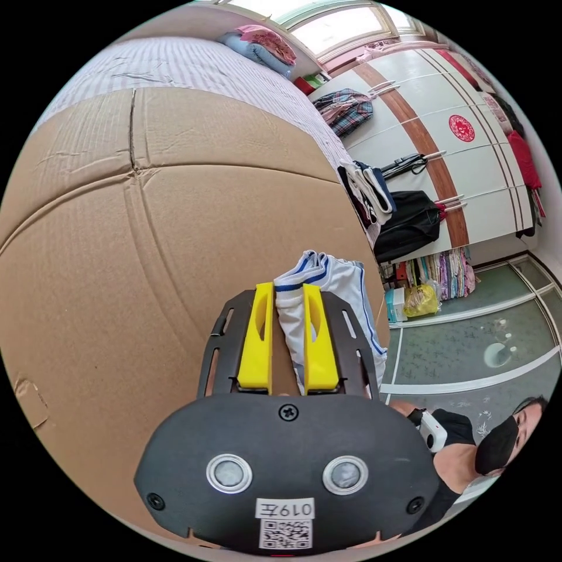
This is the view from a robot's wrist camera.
Between point (x=398, y=356) and point (x=221, y=194), the one that lies farther from the camera is point (x=398, y=356).
Relative to the camera, point (x=220, y=143) sits at a depth of 0.26 metres.
Judging by eye, point (x=244, y=172) is 0.29 metres from the camera.
In camera coordinates, point (x=431, y=263) has a depth of 2.06 metres.
